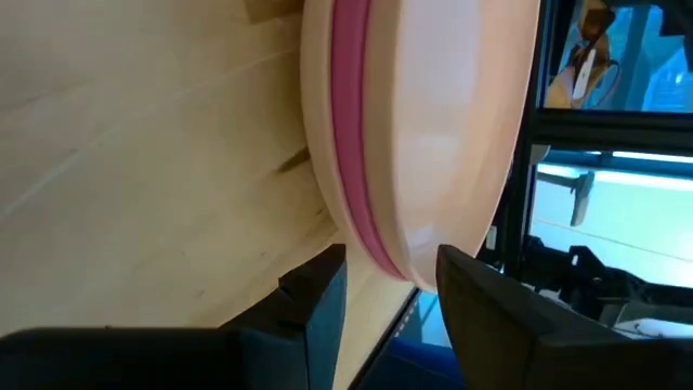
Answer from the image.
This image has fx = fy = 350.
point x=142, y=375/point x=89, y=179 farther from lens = Point x=89, y=179.
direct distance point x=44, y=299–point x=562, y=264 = 57.3 centimeters.
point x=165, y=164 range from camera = 8.6 centimeters.
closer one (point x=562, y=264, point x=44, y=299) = Point x=44, y=299.
